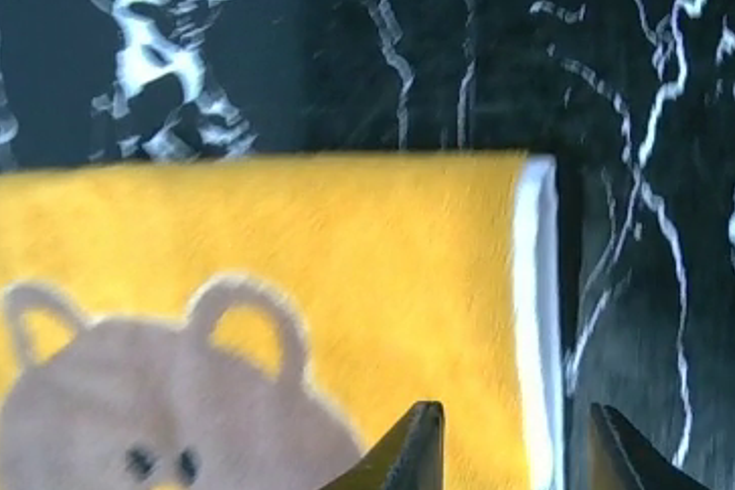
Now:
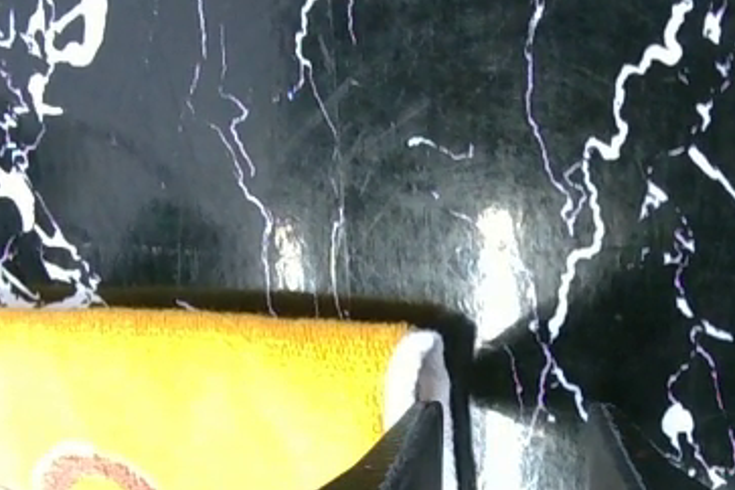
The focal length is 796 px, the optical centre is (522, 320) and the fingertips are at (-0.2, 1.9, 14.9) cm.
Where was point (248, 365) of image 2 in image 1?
[386, 199]
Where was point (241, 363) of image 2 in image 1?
[381, 198]
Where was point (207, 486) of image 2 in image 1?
[343, 306]
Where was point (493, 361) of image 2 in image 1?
[592, 185]
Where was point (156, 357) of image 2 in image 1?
[311, 189]
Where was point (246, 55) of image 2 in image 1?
out of view
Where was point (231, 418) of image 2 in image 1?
[372, 237]
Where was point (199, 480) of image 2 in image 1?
[337, 299]
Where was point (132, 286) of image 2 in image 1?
[282, 142]
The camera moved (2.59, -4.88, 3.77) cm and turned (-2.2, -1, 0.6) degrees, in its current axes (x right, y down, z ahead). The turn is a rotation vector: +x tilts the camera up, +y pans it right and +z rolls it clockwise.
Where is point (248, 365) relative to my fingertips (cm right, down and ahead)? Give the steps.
Same point in image 1: (386, 199)
Lens distortion: small
Without the rotation = (386, 199) rotated by (2.2, 1, -0.6) degrees = (398, 169)
Disparity in y = 169 - 365 = -196 px
Pixels from centre = 169 - 320 = -151 px
Depth = (focal length * move down - pixels from centre * move ahead) / disparity = (796 * (-4.88) - (-151) * 3.77) / (-196) = (-3884.48 - (-569.27)) / (-196) = -3315.21 / (-196) = 16.9 cm
Right of the camera = (x - centre x) * depth / focal length = (248 - 522) * 16.9 / 796 = -5.8 cm
Down from the camera = (y - centre y) * depth / focal length = (365 - 320) * 16.9 / 796 = 1.0 cm
From the fingertips = (right, down, depth) - fingertips = (-5.8, 1.0, 16.9) - (-0.2, 1.9, 14.9) = (-5.6, -0.9, 2.0) cm
If I closed now, would that point be between the fingertips? no
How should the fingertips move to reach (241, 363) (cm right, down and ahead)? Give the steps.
Same point in image 1: (381, 198)
Lens distortion: small
Without the rotation = (381, 198) rotated by (2.2, 1, -0.6) degrees = (393, 168)
Disparity in y = 168 - 363 = -195 px
Pixels from centre = 168 - 320 = -152 px
Depth = (focal length * move down - pixels from centre * move ahead) / disparity = (796 * (-4.88) - (-152) * 3.77) / (-195) = (-3884.48 - (-573.04)) / (-195) = -3311.44 / (-195) = 17.0 cm
Right of the camera = (x - centre x) * depth / focal length = (241 - 522) * 17.0 / 796 = -6.0 cm
Down from the camera = (y - centre y) * depth / focal length = (363 - 320) * 17.0 / 796 = 0.9 cm
From the fingertips = (right, down, depth) - fingertips = (-6.0, 0.9, 17.0) - (-0.2, 1.9, 14.9) = (-5.8, -1.0, 2.1) cm
If I closed now, would that point be between the fingertips? no
